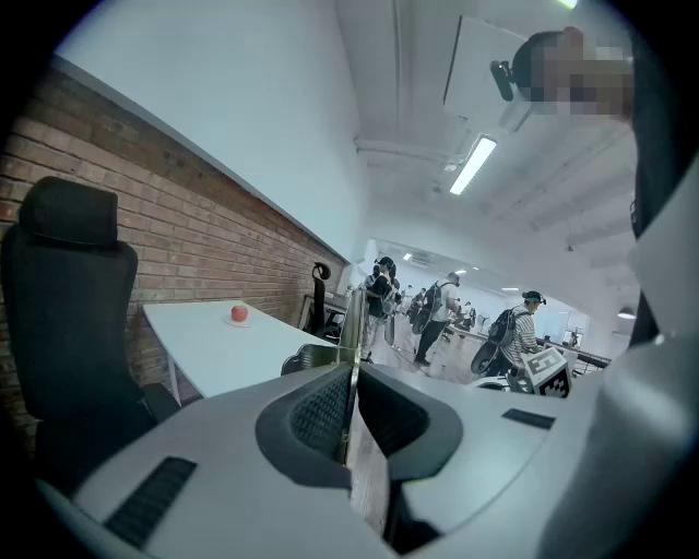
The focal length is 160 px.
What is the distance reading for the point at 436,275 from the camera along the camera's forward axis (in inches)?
154.78

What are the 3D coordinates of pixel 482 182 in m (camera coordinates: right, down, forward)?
(2.266, -1.721, 2.183)

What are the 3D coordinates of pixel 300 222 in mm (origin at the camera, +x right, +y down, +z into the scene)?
(-435, -500, 1317)

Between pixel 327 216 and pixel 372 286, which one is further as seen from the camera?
pixel 372 286

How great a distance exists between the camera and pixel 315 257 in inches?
81.75

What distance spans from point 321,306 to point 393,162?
2540mm

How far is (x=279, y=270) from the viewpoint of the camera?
1.443 m

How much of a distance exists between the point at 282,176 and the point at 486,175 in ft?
9.926

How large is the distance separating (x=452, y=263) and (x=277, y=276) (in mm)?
3717

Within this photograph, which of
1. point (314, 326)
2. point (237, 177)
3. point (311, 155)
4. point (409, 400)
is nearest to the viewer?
point (409, 400)

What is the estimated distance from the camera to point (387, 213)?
11.069ft

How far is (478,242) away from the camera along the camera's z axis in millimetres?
3041

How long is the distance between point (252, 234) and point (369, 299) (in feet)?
5.593

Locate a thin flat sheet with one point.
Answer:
[356, 325]

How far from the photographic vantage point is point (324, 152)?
127.3cm

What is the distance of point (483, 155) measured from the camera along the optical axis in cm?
130.2

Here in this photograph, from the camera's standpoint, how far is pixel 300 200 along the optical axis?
1219 mm
